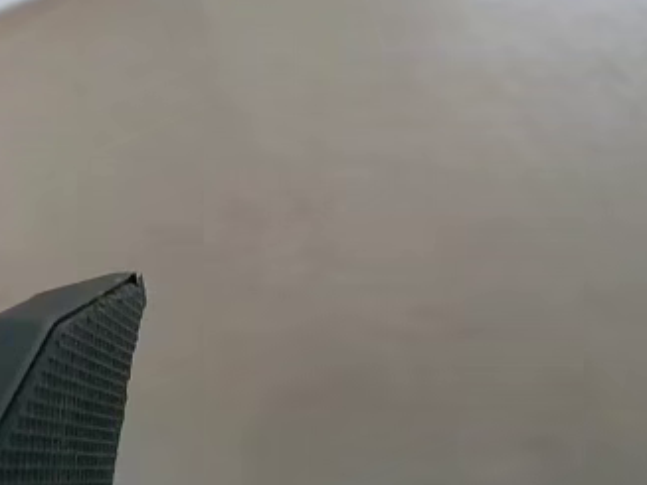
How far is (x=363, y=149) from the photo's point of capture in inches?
6.42

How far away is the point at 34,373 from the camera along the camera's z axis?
6.9cm

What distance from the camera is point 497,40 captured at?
18.4 centimetres

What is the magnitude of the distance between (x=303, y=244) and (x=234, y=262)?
0.044 feet

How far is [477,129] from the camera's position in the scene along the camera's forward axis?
0.544ft

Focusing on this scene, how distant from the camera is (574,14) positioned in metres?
0.190

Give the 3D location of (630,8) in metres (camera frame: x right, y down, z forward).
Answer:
(0.075, -0.057, 0.191)

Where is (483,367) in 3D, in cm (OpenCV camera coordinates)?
(2.6, 2.0, 12.5)

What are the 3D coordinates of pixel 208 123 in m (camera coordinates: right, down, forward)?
(-0.025, -0.026, 0.169)

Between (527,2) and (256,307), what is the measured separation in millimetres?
110

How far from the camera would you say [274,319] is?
0.135 metres

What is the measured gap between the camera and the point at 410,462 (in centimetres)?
11.3

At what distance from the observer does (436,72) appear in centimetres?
17.8

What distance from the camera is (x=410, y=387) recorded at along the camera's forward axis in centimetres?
12.3
